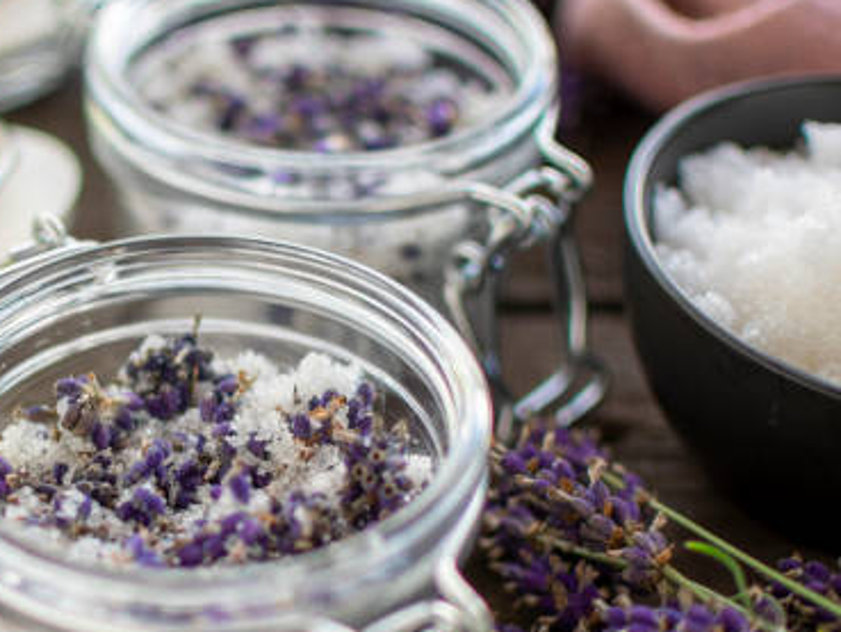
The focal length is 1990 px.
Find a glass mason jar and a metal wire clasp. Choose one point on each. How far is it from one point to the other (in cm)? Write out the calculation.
Glass mason jar: pixel (354, 190), depth ≈ 35.8 cm
Metal wire clasp: pixel (566, 279), depth ≈ 37.2 cm
Gap across the image ≈ 4.4 cm
Depth gap = 37.2 − 35.8 = 1.4 cm
Straight-line distance = √(gap across the image² + depth gap²) = √(4.4² + 1.4²) = 4.6 cm
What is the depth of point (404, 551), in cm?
28.0
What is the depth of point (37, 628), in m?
0.284
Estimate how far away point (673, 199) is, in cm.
35.4
